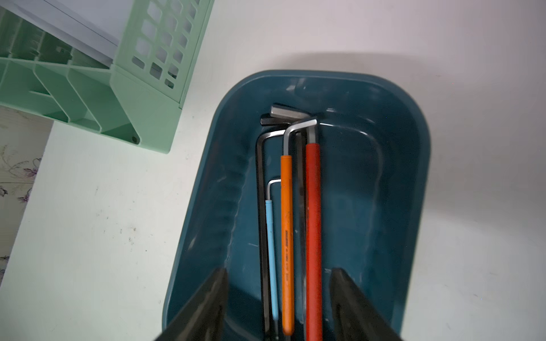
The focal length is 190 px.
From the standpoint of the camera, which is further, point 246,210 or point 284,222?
point 246,210

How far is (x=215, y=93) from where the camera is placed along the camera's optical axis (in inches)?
10.24

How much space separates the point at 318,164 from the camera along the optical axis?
0.19m

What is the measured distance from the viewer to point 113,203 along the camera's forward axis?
11.43 inches

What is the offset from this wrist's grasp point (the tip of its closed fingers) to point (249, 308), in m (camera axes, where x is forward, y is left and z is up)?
(0.105, 0.025, -0.084)

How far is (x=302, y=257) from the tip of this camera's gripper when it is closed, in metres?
0.10

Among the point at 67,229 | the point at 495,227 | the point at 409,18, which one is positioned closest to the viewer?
the point at 495,227

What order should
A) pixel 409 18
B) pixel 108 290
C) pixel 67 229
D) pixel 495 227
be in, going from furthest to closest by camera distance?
pixel 67 229, pixel 108 290, pixel 409 18, pixel 495 227

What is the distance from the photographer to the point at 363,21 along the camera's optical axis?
21.1 cm

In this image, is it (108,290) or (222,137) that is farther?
(108,290)

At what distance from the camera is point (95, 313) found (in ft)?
0.89

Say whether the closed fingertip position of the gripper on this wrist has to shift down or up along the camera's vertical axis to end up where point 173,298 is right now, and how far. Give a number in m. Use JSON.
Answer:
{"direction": "down", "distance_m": 0.052}

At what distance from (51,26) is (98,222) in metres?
0.24

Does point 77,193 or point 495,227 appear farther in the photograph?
point 77,193

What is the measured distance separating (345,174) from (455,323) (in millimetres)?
137

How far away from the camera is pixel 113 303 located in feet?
0.86

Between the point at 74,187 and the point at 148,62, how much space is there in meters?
0.26

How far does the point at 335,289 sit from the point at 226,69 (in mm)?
263

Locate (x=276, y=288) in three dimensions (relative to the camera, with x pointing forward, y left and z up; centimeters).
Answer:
(19.0, -0.3, -11.0)

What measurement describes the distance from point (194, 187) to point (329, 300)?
157 millimetres

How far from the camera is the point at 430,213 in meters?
0.17

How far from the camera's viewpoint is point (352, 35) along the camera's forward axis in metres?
0.21

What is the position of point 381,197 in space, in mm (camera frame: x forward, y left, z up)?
(171, -97, -23)

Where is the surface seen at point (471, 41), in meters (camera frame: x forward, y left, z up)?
(0.177, -0.183, 0.111)

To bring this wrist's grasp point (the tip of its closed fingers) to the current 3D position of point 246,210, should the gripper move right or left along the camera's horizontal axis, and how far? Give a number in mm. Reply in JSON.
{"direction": "left", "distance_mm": 31}

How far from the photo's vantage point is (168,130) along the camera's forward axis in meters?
0.27

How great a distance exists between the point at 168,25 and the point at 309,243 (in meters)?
0.29
